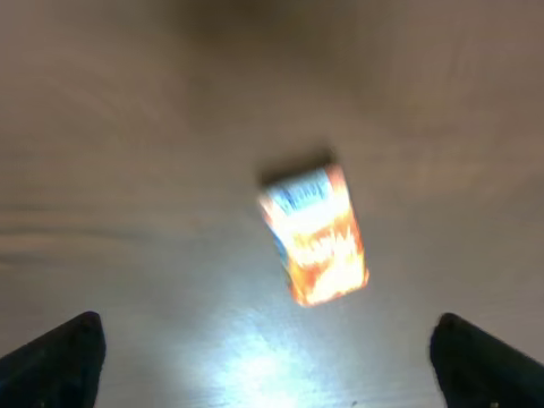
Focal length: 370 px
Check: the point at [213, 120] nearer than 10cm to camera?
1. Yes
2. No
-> 2
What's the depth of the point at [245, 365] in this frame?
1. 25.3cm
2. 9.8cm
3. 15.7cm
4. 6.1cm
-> 1
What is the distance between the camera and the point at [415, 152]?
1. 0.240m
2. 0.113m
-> 1
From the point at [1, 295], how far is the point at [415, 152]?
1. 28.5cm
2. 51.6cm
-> 1
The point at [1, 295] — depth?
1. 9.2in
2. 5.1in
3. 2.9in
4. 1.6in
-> 1
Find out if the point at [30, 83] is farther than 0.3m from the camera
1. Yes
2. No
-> 2
